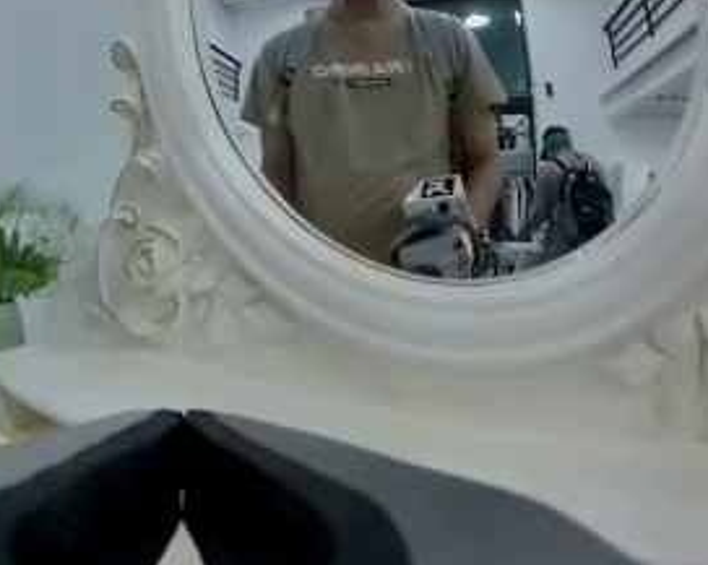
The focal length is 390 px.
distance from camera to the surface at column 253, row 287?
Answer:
32.9 centimeters.
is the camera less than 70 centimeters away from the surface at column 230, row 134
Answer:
Yes.
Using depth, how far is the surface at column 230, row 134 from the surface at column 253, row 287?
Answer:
13.6 centimeters.
